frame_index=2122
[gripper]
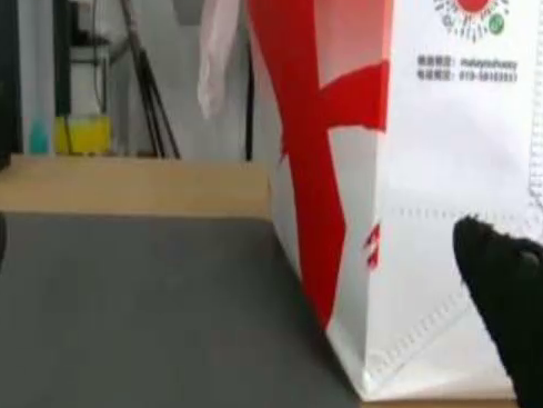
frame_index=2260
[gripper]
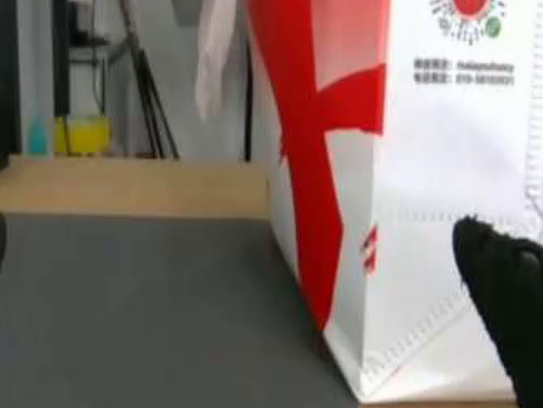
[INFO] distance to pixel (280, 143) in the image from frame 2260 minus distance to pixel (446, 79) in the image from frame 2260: 7.2 centimetres.
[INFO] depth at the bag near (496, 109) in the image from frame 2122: 34.7 centimetres.
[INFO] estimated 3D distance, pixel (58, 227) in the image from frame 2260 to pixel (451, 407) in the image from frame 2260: 41.5 centimetres.
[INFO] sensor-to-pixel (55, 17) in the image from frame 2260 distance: 138.4 centimetres.
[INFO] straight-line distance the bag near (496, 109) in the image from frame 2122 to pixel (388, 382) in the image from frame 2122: 14.3 centimetres.
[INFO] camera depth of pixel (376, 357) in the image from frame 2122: 36.2 centimetres.
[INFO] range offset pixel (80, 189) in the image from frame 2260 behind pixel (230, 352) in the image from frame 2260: 28.9 centimetres.
